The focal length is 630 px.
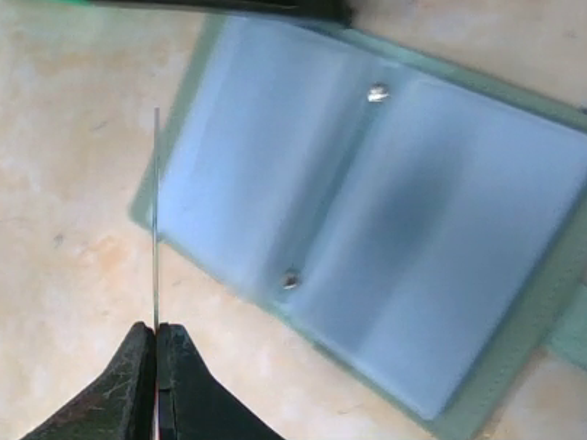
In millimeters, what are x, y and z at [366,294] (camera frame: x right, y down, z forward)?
(24, 26, 223)

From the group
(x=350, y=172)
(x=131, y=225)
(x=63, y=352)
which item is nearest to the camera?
(x=350, y=172)

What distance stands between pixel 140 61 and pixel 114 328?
124 millimetres

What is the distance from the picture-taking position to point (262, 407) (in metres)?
0.245

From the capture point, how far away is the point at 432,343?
0.694 feet

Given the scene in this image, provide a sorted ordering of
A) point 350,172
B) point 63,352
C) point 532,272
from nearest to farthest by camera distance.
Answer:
point 532,272
point 350,172
point 63,352

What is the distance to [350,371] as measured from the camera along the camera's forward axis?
22.6 cm

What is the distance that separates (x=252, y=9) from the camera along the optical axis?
21.1 cm

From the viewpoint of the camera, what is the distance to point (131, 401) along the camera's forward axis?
91 mm

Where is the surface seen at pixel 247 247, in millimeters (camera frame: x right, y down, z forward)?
(-18, 11, 243)

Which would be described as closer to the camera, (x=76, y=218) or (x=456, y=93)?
(x=456, y=93)

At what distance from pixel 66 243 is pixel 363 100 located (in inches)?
6.63

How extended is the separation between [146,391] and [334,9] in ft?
0.450

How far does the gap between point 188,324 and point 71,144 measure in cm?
11.1

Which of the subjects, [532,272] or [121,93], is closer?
[532,272]

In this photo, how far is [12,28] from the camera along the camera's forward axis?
325 millimetres

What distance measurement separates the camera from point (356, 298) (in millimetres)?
224

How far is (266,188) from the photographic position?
240 mm

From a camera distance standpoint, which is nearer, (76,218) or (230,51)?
(230,51)

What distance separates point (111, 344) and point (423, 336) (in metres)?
0.149

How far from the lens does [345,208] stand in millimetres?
227

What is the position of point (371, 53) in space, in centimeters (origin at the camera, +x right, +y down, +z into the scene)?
(2.4, -5.5, 21.9)

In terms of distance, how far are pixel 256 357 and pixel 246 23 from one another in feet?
0.417
